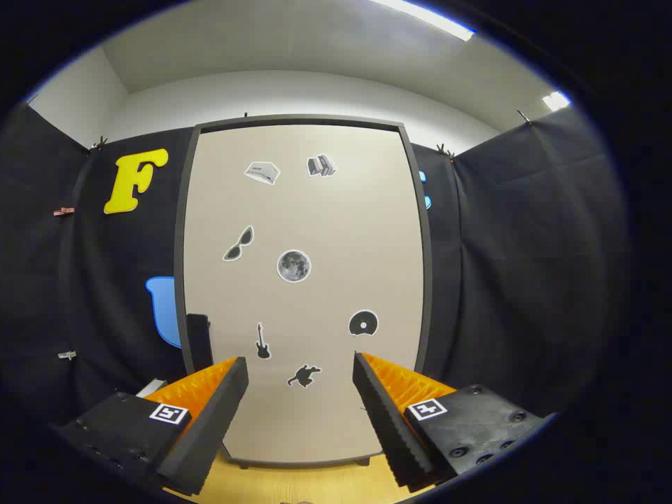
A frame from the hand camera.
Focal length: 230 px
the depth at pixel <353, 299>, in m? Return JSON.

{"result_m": 0.292}

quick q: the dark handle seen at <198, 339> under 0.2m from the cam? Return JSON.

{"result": false}

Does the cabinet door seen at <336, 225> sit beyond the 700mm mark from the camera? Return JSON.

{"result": false}

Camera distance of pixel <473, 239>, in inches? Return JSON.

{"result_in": 33.2}

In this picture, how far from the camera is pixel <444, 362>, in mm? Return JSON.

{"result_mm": 848}

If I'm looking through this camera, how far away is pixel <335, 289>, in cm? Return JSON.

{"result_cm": 29.0}

